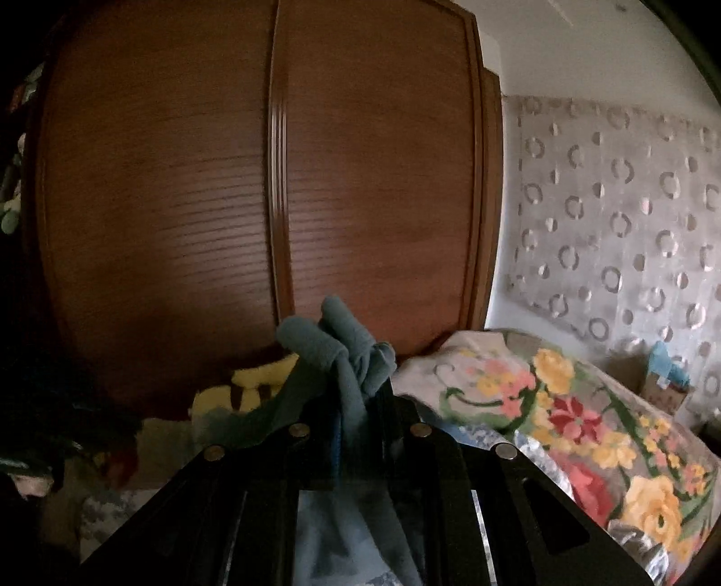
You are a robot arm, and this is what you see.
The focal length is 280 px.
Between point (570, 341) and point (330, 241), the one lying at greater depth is point (570, 341).
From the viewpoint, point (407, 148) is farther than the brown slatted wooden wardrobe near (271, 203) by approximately 4.8 inches.
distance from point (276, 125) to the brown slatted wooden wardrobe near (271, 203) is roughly 8.2 inches
